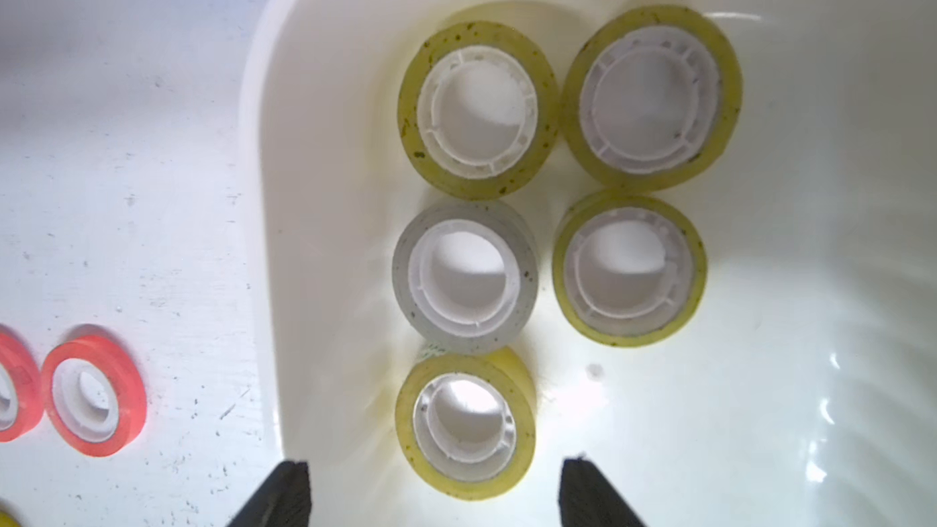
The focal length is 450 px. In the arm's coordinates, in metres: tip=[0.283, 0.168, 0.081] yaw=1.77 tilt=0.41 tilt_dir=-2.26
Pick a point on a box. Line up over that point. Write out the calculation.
Box: at (265, 176)
Going straight down, the gripper lands at: (473, 368)
Offset right in the picture ≈ -0.041 m
Offset up in the picture ≈ 0.059 m
Picture right, in the arm's axes = (cos(yaw), sin(yaw)) = (cos(1.77), sin(1.77)) = (-0.198, 0.980)
Picture up, in the arm's axes = (-sin(yaw), cos(yaw)) = (-0.980, -0.198)
Move = offset right × picture right + offset up × picture up = -0.041 × (-0.198, 0.980) + 0.059 × (-0.980, -0.198) = (-0.050, -0.052) m
New position = tip + move = (0.283, 0.168) + (-0.050, -0.052) = (0.233, 0.116) m
Length of the move = √((-0.050)² + (-0.052)²) = 0.072 m
Lined up before the move (within 0.02 m)? 0.072 ≥ 0.02, so no
